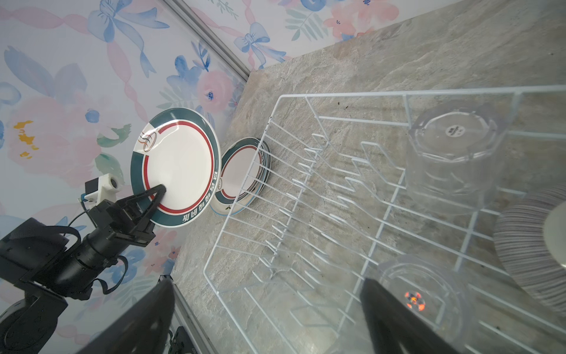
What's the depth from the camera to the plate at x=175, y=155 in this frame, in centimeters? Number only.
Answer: 40.1
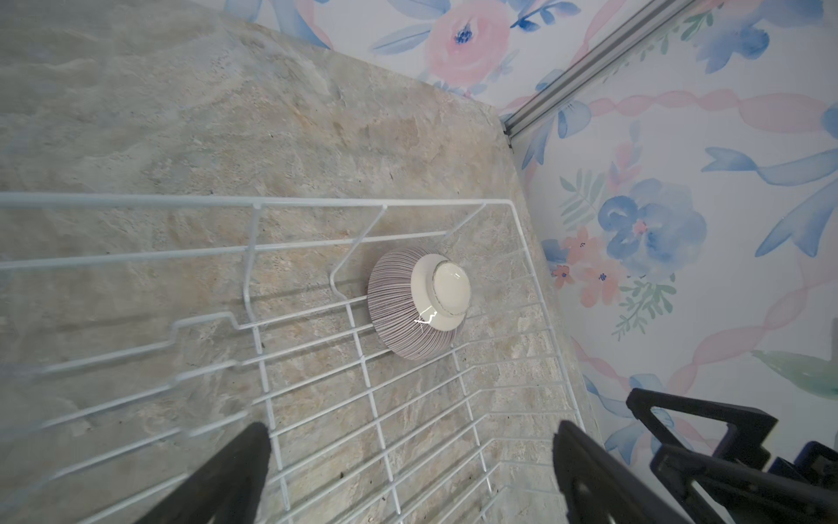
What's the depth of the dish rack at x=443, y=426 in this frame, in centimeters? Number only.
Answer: 32.5
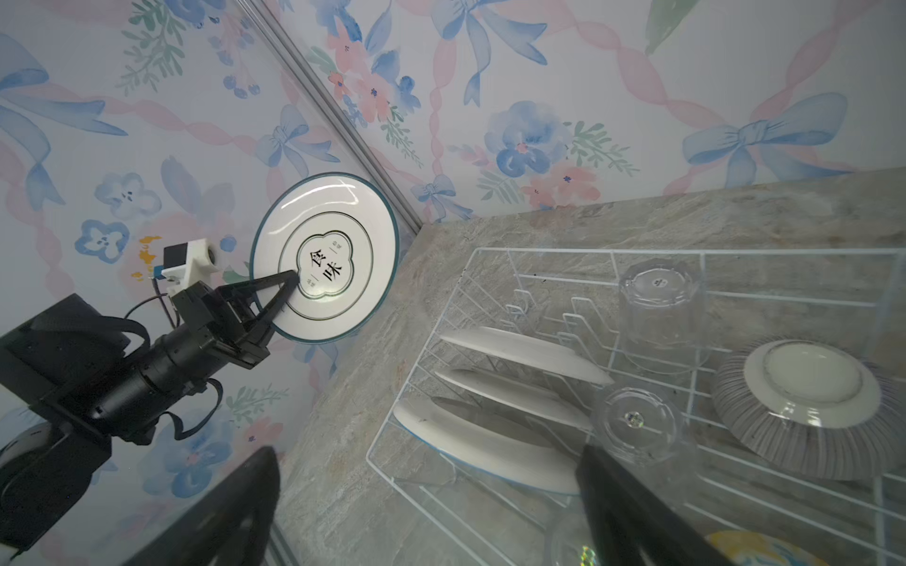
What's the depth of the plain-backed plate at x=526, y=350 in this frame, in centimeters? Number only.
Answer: 30.4
